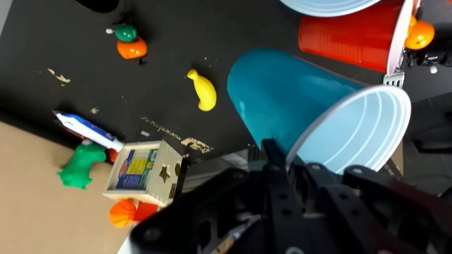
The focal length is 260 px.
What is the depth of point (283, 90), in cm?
16.6
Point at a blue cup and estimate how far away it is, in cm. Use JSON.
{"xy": [320, 108], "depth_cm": 13.7}
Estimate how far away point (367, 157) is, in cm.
19.6
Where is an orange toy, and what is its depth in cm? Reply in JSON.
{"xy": [123, 211], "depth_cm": 67.1}
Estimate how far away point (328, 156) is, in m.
0.207
